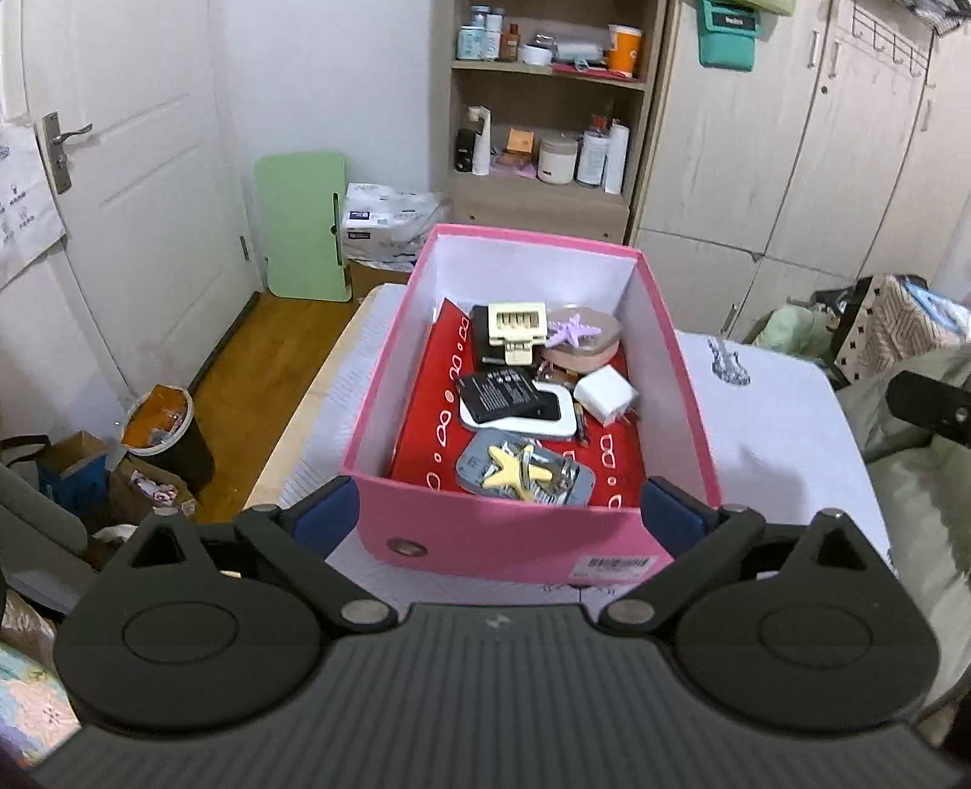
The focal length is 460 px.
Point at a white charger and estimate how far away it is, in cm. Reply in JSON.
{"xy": [605, 395], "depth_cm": 38.8}
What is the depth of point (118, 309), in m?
0.859
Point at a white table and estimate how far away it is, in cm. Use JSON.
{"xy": [776, 425], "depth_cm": 42.9}
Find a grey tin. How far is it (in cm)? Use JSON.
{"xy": [471, 463], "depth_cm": 32.9}
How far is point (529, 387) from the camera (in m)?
0.393
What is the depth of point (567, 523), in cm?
23.2
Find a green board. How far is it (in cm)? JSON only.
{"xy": [303, 224], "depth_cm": 141.7}
